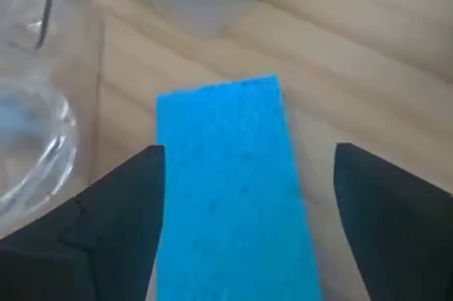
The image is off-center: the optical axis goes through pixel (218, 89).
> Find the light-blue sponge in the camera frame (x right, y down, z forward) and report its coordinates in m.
(0.009, 0.068, 0.167)
